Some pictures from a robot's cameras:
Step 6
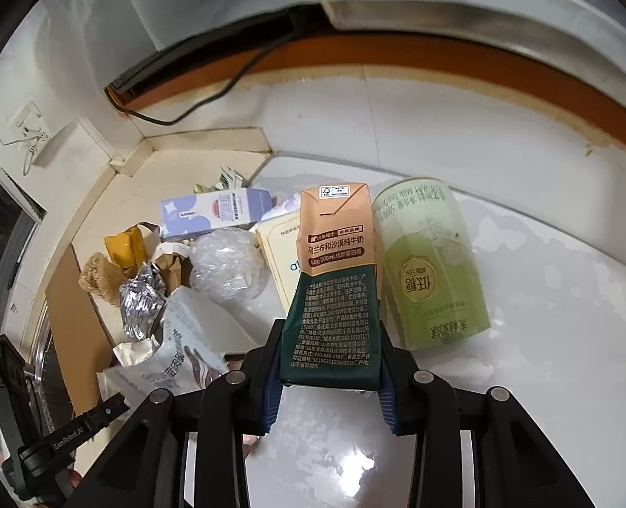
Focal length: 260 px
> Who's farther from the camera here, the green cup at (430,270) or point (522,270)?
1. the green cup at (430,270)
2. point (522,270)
2. point (522,270)
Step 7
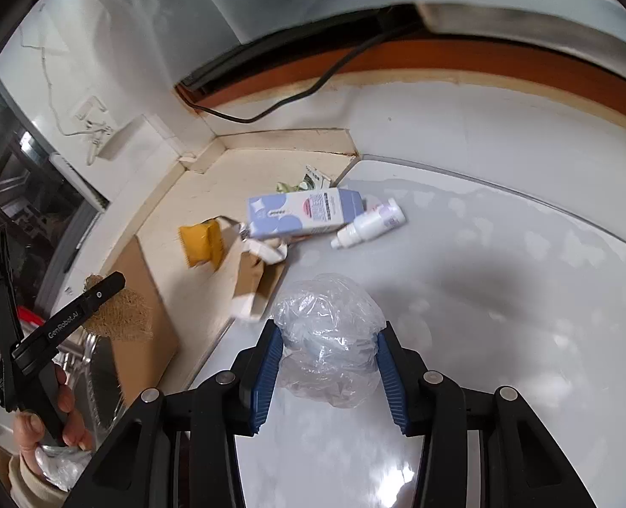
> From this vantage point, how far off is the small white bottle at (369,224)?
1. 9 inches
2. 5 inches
1. 9 inches
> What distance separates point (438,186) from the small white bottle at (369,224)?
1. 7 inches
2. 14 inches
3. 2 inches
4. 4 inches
4. 4 inches
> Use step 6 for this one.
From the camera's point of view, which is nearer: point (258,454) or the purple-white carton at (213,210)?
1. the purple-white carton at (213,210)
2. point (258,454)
2. point (258,454)
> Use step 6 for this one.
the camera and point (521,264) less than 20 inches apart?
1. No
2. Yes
2. Yes
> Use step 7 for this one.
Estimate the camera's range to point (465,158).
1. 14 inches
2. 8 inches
2. 8 inches
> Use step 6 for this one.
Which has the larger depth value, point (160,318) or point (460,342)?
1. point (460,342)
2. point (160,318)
2. point (160,318)
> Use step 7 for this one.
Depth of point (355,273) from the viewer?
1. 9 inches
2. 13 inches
1. 9 inches
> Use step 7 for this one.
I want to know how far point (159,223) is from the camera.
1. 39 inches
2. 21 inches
2. 21 inches
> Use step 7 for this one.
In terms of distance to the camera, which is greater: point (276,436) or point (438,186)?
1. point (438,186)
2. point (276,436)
1. point (438,186)
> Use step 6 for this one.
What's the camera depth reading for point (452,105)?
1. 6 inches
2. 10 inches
1. 6 inches
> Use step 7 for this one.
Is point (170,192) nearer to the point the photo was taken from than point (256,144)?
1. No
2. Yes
1. No
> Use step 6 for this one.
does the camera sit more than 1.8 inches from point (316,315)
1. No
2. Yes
2. Yes
